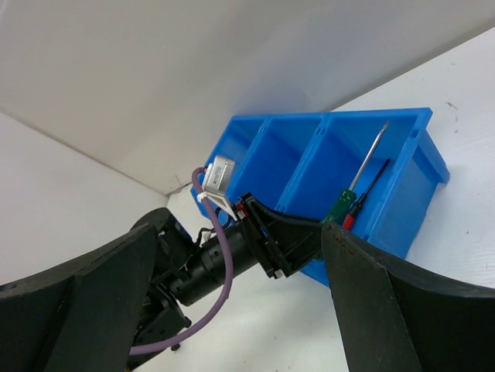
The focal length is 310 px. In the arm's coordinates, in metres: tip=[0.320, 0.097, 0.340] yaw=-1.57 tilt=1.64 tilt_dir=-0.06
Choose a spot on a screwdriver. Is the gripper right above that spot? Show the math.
Screwdriver: pixel (337, 213)
Going straight down, the gripper lands at: (458, 363)
Error right in the picture ≈ -0.035 m
Error up in the picture ≈ 0.151 m
Picture right, in the arm's axes = (cos(yaw), sin(yaw)) = (cos(-1.57), sin(-1.57)) = (0.001, -1.000)
Picture up, in the arm's axes = (-sin(yaw), cos(yaw)) = (1.000, 0.001)
Move = error right × picture right + error up × picture up = -0.035 × (0.001, -1.000) + 0.151 × (1.000, 0.001) = (0.151, 0.035) m
New position = tip + move = (0.320, 0.097) + (0.151, 0.035) = (0.471, 0.132) m
Length of the move = √(0.151² + 0.035²) = 0.155 m
Lined up (within 0.02 m)? 0.155 ≥ 0.02, so no
